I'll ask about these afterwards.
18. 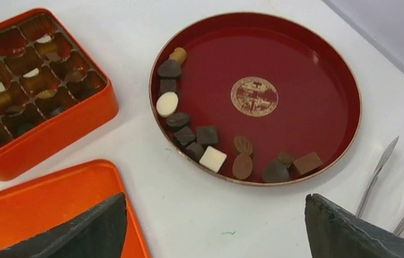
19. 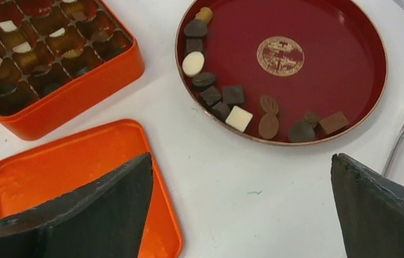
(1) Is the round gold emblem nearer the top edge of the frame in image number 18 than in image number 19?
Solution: no
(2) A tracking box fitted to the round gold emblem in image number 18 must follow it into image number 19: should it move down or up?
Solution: up
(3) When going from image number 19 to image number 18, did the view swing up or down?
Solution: up
